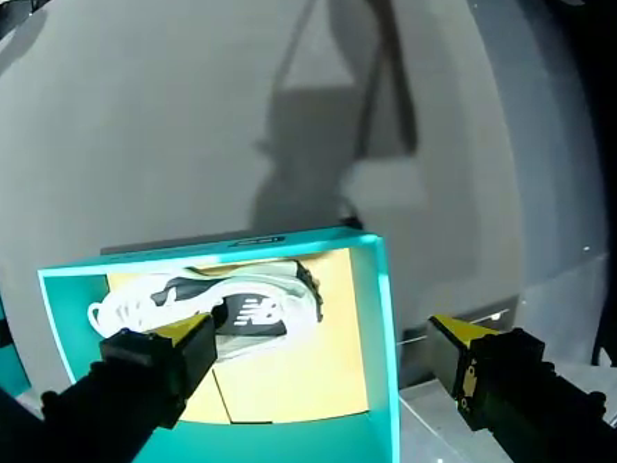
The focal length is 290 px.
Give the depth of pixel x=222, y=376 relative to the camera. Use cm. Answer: 37.3cm
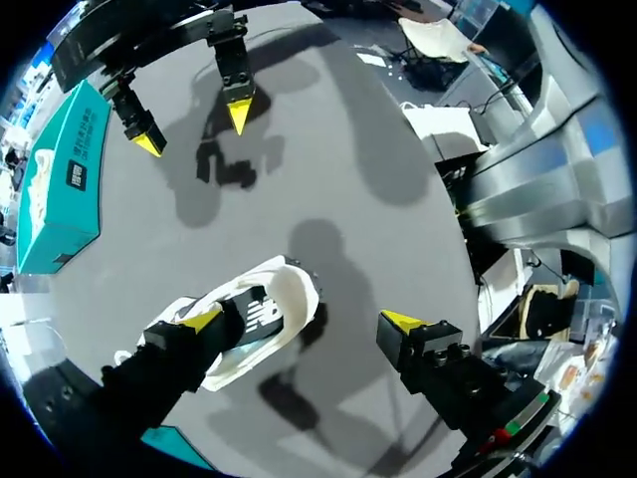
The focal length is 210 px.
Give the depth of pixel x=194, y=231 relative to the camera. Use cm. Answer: 26.3cm
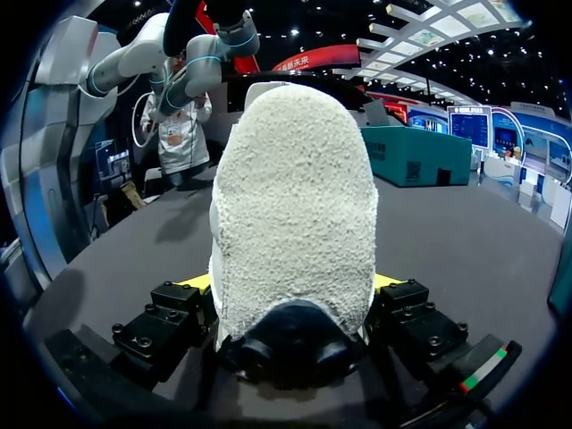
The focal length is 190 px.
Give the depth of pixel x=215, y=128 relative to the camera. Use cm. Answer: 234.0cm
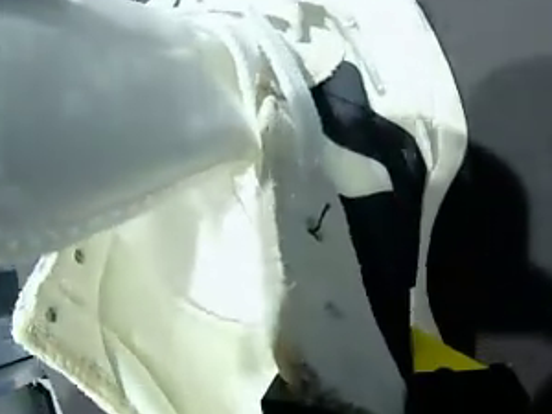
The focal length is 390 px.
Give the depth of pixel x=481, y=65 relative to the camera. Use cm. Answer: 13.8cm
